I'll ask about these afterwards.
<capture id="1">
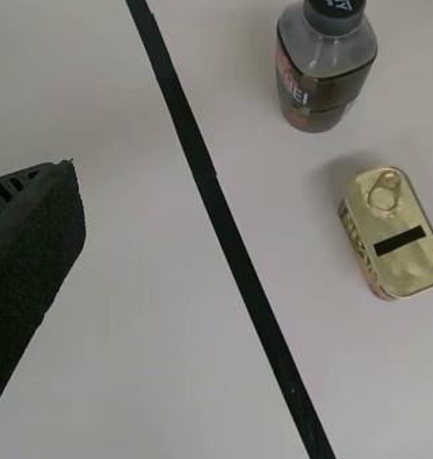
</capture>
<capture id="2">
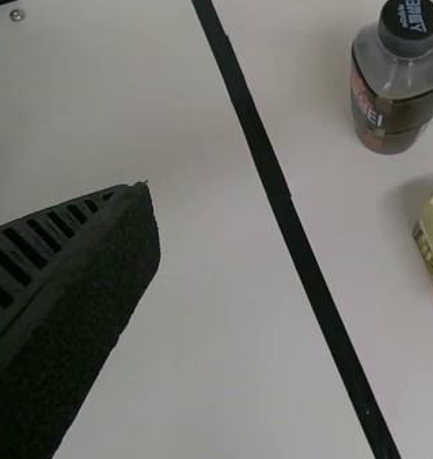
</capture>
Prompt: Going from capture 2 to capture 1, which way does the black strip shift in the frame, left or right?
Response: Left.

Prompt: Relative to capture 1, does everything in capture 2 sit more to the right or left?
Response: Right.

